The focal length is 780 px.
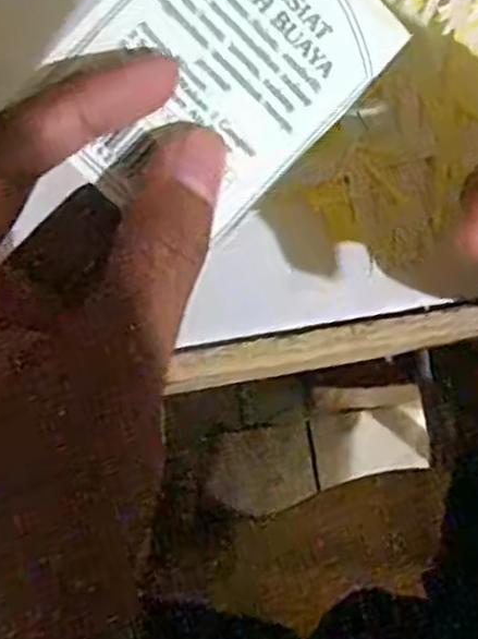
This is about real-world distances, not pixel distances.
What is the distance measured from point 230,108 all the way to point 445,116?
120mm

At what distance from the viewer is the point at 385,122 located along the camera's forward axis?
0.901 feet

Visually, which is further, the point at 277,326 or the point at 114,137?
the point at 277,326

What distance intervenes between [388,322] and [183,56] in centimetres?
12.1

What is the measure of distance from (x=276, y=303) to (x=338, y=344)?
0.025 metres

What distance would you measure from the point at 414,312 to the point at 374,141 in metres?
0.064

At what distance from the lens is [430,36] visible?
27.8 centimetres

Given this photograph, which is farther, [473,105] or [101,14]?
[473,105]

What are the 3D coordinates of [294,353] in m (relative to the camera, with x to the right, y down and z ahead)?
(0.019, 0.011, 0.261)

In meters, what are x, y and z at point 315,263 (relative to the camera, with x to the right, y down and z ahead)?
(0.026, -0.020, 0.268)

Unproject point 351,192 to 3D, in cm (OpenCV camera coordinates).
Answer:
(4.0, -4.5, 27.0)

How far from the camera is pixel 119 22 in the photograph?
17.4 centimetres

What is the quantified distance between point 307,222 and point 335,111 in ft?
0.281

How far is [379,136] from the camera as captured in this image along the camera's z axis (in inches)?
10.77

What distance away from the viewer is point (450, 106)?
0.894 ft

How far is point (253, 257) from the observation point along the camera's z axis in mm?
269

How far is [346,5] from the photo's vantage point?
179 millimetres

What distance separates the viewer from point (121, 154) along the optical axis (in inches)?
7.23

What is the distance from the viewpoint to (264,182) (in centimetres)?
18.8

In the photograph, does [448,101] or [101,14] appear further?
[448,101]
